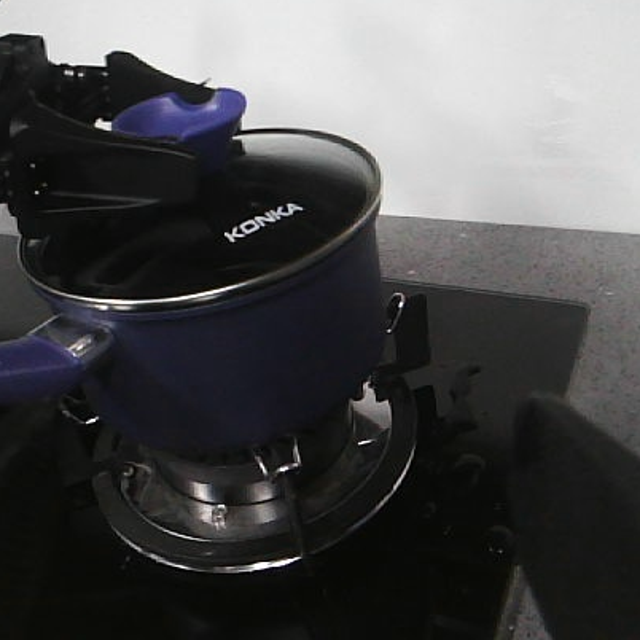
**Question:** Which side of the image is free of the long purple-blue handle at x=32, y=368, right or left?
**Answer:** right

**Question:** To make the centring error on the long purple-blue handle at x=32, y=368 worse, should the camera be rotated right or left?
**Answer:** right

